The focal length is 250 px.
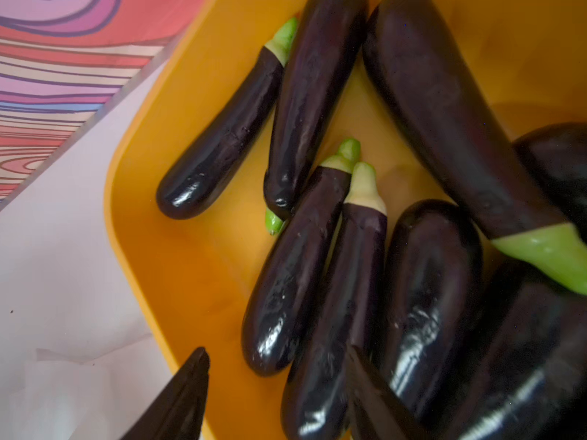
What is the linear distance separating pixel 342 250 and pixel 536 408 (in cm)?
10.1

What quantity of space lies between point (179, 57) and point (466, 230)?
0.19m

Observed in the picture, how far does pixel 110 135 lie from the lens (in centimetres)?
28.1

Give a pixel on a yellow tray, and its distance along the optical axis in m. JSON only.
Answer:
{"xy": [137, 190], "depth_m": 0.179}

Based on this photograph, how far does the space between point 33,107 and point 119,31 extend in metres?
0.15

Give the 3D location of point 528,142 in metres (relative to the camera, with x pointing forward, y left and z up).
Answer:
(0.120, -0.107, 0.033)

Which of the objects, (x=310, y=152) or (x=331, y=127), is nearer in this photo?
(x=310, y=152)

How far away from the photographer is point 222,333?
17.2 centimetres

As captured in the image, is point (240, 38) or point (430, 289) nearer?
point (430, 289)

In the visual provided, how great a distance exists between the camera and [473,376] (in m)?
0.12

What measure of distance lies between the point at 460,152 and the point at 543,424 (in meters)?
0.11

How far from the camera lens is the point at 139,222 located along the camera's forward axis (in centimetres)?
18.0

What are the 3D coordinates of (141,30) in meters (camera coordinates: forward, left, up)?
(0.257, 0.165, 0.192)

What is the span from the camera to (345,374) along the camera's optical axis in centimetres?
8.6

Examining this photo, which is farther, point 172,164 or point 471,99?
point 172,164

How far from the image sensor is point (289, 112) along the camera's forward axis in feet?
0.52

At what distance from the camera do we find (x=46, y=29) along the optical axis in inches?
8.89

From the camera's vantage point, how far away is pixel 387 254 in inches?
6.25
